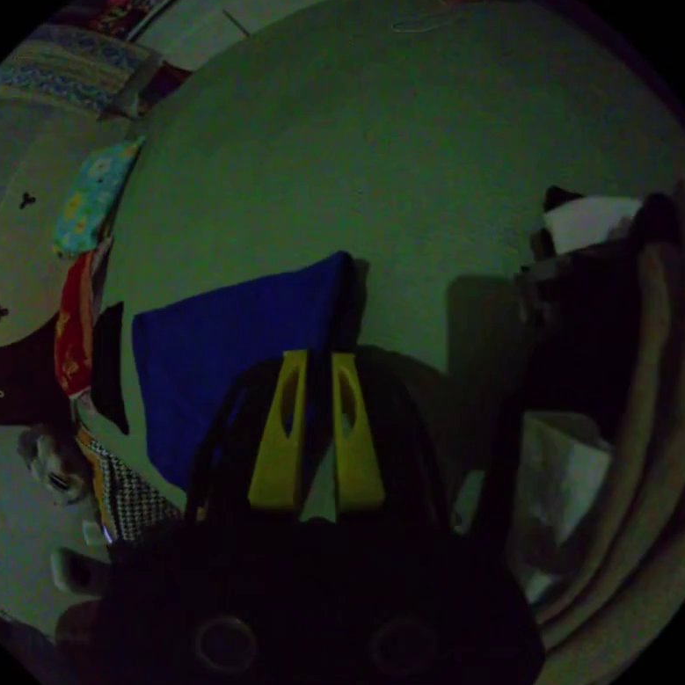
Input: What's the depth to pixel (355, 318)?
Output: Roughly 22.9 cm.
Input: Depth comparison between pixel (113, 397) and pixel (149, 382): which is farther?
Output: That would be pixel (113, 397).
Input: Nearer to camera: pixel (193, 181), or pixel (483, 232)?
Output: Should be pixel (483, 232).
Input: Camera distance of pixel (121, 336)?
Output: Roughly 46.9 cm.
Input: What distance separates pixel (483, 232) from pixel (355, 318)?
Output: Around 13.9 cm.
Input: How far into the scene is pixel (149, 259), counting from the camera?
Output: It's 42.2 cm away.
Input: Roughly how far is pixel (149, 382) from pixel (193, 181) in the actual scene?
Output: Just about 41.0 cm.
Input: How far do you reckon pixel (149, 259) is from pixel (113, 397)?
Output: Somewhere around 38.4 cm.
